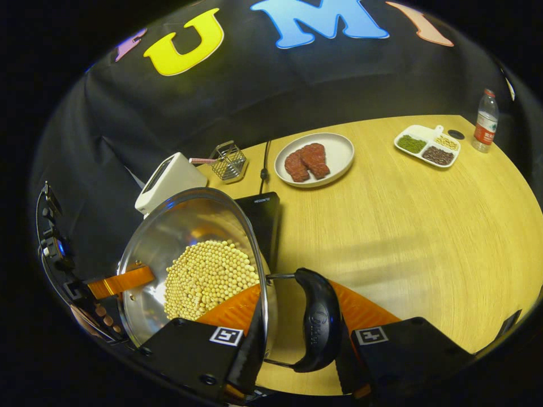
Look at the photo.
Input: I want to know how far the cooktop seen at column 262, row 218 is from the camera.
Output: The cooktop seen at column 262, row 218 sits about 321 mm away.
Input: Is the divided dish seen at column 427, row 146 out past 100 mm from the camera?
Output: Yes
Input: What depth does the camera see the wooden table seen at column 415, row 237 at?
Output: Approximately 222 mm.
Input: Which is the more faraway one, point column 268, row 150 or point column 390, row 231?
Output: That's point column 268, row 150.
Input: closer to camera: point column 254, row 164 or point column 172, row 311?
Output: Point column 172, row 311 is closer.
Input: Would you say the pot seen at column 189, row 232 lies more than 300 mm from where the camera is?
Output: No
